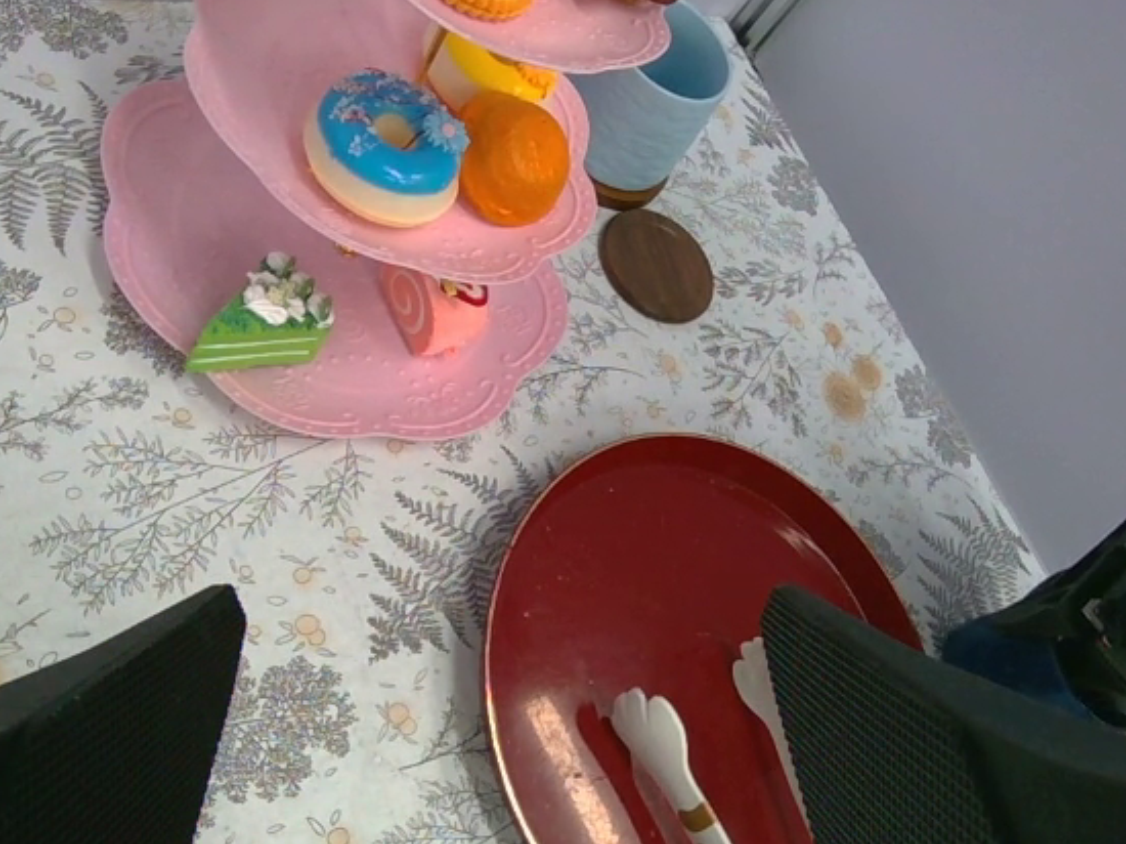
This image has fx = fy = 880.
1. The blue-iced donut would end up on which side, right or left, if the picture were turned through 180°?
right
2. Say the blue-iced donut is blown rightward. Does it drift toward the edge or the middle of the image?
the middle
